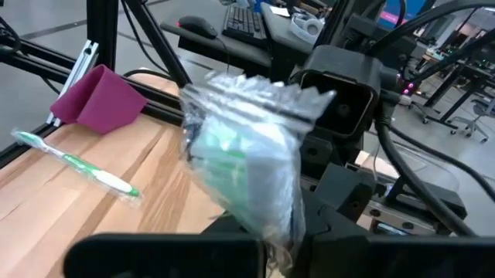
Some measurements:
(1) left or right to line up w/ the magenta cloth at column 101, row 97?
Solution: Going by the photo, left.
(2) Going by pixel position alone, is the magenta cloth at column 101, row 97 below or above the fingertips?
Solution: The magenta cloth at column 101, row 97 appears above the fingertips in the photo.
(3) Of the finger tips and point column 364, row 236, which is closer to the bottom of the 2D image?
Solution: Point column 364, row 236 is closer to the bottom edge than the finger tips.
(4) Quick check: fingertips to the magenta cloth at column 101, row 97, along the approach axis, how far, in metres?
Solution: The magenta cloth at column 101, row 97 is 0.297 m ahead.
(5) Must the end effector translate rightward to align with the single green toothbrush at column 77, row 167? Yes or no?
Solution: no
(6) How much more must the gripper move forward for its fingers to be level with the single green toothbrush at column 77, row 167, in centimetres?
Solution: 21.7 cm in the pointing direction.
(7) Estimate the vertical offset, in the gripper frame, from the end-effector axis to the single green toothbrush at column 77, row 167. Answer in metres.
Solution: The gripper should go 0.103 m down.
